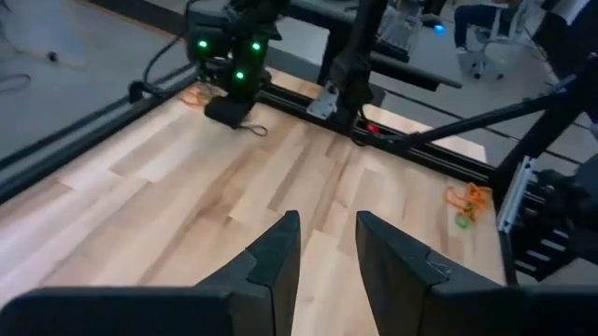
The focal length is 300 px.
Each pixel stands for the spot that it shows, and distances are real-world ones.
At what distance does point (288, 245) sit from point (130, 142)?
0.567 m

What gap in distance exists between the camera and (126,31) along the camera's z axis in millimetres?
2622

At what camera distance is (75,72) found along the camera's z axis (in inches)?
80.66

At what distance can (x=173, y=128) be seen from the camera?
59.8 centimetres

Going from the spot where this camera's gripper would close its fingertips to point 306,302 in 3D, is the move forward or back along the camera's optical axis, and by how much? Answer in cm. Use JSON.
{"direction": "forward", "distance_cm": 29.0}

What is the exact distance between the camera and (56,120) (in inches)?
67.05

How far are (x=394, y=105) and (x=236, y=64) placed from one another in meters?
2.257

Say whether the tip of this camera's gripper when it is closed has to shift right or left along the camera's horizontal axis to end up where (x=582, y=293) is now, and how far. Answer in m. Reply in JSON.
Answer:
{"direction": "right", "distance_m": 0.022}

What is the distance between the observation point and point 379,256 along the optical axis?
0.265 feet

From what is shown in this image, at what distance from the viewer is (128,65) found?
2239 millimetres

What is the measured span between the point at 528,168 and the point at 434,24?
3.187 feet

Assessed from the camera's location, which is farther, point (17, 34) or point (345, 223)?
point (17, 34)

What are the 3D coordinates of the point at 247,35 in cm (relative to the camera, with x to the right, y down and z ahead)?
(-8.6, -21.5, 47.6)

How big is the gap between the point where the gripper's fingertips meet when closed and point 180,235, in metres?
0.381

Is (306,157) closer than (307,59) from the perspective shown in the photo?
Yes

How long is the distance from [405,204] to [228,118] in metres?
0.364

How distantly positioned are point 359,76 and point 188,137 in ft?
1.178

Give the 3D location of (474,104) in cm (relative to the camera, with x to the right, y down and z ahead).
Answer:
(162.7, -63.1, 283.2)

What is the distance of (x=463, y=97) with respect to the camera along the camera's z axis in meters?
2.889

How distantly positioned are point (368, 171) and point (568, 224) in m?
0.425

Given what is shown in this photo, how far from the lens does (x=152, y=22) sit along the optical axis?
2.829 meters

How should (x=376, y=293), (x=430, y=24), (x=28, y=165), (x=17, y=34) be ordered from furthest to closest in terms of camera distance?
(x=17, y=34) > (x=430, y=24) > (x=28, y=165) > (x=376, y=293)

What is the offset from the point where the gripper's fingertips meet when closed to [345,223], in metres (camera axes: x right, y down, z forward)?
(0.063, 0.070, 0.400)

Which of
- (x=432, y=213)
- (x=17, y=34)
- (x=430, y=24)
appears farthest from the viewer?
(x=17, y=34)

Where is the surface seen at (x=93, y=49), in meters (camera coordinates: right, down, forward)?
(-1.602, -0.941, 2.306)

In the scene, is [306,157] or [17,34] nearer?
[306,157]

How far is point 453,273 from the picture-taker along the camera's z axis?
0.207ft
